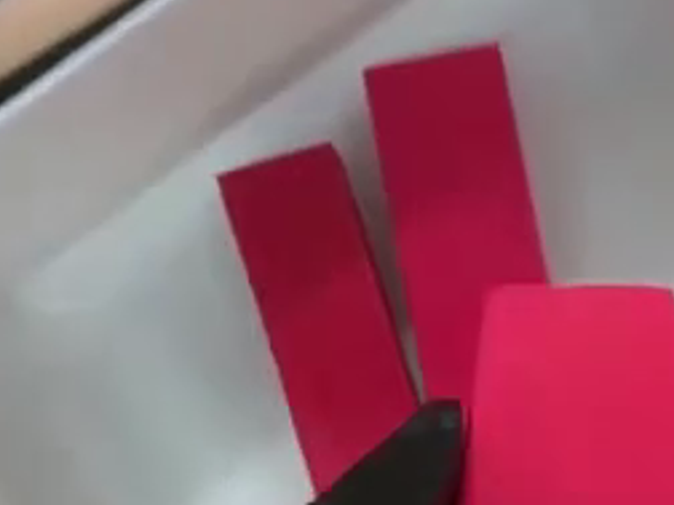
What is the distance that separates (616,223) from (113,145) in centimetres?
10.5

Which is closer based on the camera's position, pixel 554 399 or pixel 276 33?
pixel 554 399

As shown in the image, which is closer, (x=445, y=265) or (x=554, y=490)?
(x=554, y=490)

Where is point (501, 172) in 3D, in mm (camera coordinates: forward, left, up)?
(177, -34, 17)

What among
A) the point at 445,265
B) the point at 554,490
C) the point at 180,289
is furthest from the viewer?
the point at 180,289

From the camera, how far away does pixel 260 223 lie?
0.602ft

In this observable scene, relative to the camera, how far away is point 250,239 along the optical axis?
0.184m

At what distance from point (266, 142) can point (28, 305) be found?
0.061 meters

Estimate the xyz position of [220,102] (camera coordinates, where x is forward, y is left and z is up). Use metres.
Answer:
(0.190, 0.023, 0.031)

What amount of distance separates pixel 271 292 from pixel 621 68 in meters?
0.091

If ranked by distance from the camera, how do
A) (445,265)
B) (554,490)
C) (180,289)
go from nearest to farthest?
(554,490) → (445,265) → (180,289)

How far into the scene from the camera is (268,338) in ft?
0.600

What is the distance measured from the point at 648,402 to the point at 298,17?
0.112 meters

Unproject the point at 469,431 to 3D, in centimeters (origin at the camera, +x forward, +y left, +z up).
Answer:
(9.5, -1.5, -2.0)

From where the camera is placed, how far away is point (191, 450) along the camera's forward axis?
195mm

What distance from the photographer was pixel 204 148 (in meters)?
0.198

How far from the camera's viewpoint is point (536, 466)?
8.6cm

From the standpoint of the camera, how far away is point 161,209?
0.654 feet

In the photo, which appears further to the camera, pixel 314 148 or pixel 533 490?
pixel 314 148

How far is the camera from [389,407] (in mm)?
176

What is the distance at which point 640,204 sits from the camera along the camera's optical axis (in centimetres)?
18.6

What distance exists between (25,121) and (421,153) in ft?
0.236

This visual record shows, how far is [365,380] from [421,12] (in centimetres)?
8.3
